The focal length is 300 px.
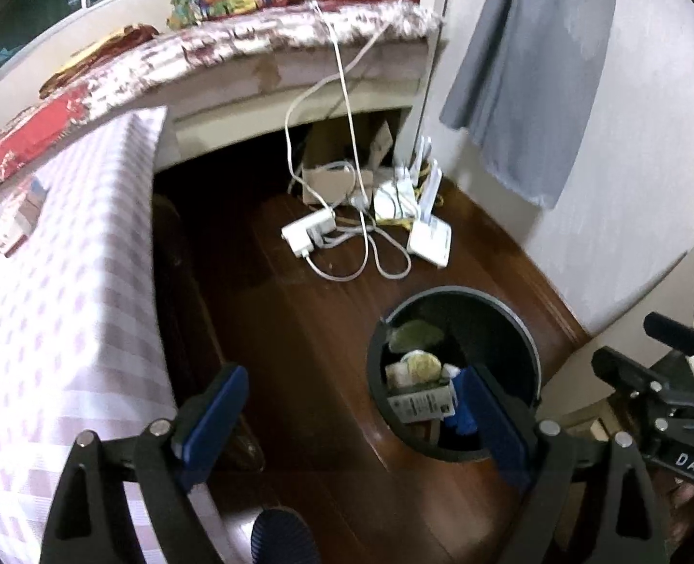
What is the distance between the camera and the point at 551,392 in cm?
48.0

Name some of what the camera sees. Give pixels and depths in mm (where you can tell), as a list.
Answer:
- router (431,242): 719 mm
- bed (274,54): 433 mm
- round dark trash bin (515,324): 373 mm
- pink checked cloth (61,295)

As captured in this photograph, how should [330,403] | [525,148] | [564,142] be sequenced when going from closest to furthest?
[564,142] < [525,148] < [330,403]

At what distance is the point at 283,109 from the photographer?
0.559 meters

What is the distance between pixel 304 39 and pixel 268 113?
183 millimetres

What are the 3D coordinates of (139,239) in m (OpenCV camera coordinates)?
(-0.185, -0.038, 0.214)

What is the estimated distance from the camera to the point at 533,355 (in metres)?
0.342

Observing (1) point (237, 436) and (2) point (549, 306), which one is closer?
(1) point (237, 436)

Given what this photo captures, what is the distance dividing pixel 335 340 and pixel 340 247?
0.818 feet

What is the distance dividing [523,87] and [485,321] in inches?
15.08

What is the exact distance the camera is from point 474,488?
0.432 m

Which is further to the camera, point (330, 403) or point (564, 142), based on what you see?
point (330, 403)

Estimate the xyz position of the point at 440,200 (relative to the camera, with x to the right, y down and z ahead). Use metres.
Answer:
(0.290, -0.253, 0.863)

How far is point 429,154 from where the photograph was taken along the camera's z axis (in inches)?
33.23

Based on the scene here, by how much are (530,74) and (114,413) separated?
58.9 centimetres

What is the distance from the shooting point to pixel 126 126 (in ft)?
0.985

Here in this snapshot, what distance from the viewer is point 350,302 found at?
2.150ft

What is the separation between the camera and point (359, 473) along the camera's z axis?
0.453 metres
